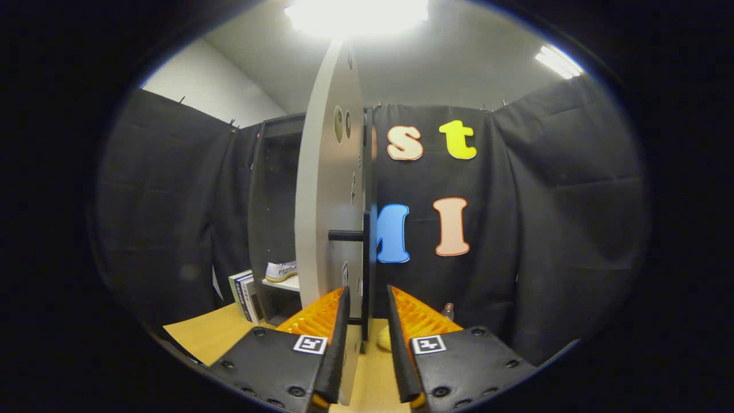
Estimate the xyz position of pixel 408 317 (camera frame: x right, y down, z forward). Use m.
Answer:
(0.021, 0.067, 0.090)

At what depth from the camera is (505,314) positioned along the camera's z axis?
0.567m

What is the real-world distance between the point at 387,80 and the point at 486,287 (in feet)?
6.408

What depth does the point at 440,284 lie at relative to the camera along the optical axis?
0.686 meters

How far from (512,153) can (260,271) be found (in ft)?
3.671

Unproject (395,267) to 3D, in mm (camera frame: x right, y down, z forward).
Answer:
(98, 249, 738)

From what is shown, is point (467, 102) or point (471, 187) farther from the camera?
point (467, 102)

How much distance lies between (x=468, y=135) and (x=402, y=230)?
57.6 centimetres

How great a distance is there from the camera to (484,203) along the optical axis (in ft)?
2.179

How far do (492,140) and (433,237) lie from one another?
566mm

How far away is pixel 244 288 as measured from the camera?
0.546m

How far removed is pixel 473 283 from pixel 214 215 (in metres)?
1.419

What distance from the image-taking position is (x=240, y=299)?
1.809 feet

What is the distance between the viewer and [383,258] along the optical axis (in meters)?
0.749

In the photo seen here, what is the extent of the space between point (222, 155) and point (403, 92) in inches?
61.40

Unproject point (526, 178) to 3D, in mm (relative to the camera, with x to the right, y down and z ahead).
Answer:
(660, -174, 590)

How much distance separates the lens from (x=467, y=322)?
24.57 inches

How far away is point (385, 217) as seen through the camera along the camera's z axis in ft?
2.487

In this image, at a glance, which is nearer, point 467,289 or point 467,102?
point 467,289

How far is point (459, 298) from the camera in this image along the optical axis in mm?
654
